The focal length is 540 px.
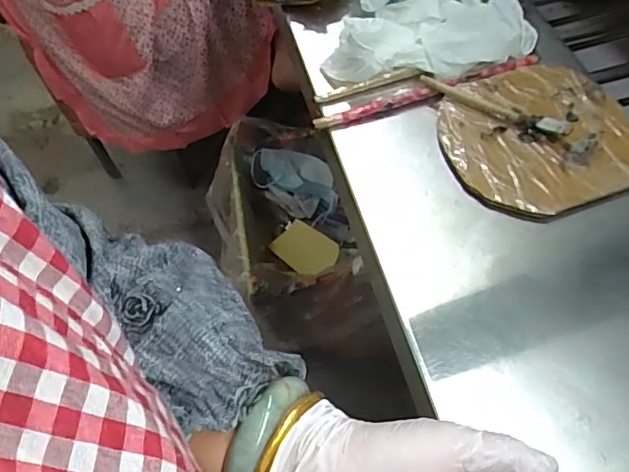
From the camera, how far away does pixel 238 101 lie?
3.570 ft

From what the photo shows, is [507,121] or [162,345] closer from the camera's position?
[162,345]

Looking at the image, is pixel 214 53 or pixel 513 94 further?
pixel 214 53

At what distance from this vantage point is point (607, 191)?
40.7 cm

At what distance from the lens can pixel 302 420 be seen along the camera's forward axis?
0.884 ft

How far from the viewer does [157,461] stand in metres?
0.180

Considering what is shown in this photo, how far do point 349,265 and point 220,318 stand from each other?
483 mm

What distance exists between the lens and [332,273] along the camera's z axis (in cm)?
78.0

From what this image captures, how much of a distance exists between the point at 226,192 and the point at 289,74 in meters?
0.231

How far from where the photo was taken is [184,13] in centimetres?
95.0

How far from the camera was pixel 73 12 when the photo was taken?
3.052ft

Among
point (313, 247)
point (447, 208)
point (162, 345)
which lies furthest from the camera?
point (313, 247)

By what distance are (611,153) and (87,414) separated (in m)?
0.423

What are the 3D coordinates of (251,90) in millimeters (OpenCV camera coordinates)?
(-123, -286, 1053)

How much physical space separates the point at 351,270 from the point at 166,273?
1.517 ft

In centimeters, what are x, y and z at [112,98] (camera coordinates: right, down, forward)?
(-40.2, -27.4, 107.1)

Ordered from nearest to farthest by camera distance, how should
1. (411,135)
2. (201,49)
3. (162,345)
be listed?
(162,345), (411,135), (201,49)

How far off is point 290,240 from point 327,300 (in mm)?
151

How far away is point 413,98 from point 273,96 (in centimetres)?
63.8

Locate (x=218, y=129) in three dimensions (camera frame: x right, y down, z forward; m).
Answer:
(-0.210, -0.232, 1.171)

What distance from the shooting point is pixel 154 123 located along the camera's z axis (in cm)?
113.5

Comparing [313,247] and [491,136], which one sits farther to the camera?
[313,247]

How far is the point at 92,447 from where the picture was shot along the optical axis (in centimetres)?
16.7
